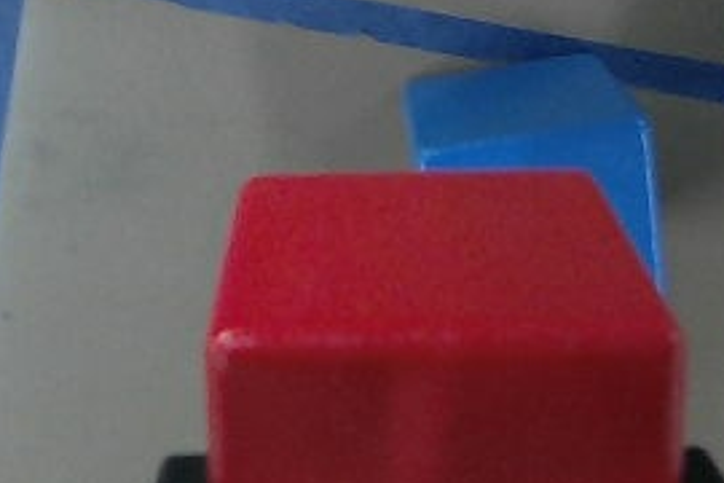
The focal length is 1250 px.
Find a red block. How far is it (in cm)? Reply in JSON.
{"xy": [446, 352], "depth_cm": 13.0}
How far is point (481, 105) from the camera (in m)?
0.28
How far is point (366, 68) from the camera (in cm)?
30.5
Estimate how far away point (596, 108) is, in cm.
26.5
